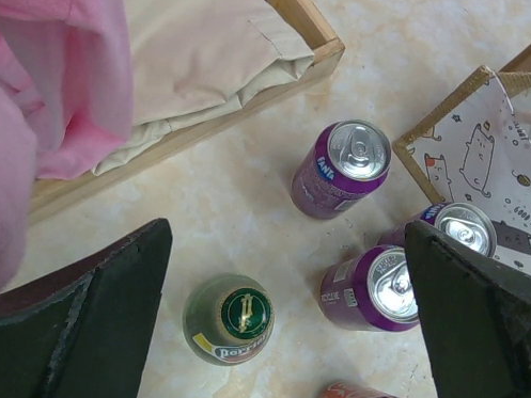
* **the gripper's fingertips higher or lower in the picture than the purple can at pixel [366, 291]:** Higher.
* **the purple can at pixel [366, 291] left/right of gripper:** Right.
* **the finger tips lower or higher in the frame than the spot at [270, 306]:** Higher.
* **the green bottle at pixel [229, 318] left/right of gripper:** Left.
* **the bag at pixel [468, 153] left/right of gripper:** Right.
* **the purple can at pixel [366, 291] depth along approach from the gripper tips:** 0.049 m.
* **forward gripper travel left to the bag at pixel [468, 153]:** 0.181 m.
